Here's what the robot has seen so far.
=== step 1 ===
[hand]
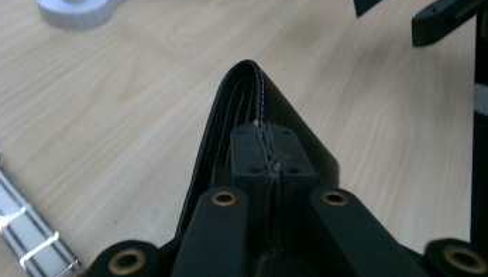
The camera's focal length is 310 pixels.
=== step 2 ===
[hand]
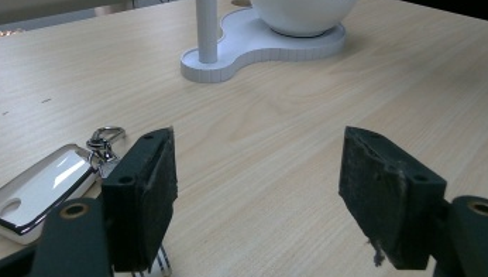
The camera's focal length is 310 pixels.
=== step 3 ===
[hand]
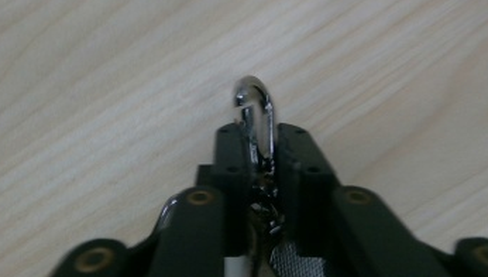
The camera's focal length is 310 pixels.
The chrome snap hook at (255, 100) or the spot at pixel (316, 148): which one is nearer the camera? the spot at pixel (316, 148)
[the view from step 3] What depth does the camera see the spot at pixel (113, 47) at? 4.6 inches
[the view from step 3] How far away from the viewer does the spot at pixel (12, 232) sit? 4.4 inches
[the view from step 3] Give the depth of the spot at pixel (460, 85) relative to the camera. 4.8 inches
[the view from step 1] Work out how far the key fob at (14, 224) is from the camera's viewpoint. 5.4 inches
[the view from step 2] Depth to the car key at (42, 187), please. 6.9 inches
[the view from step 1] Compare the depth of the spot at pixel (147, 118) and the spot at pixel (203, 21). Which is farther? the spot at pixel (203, 21)
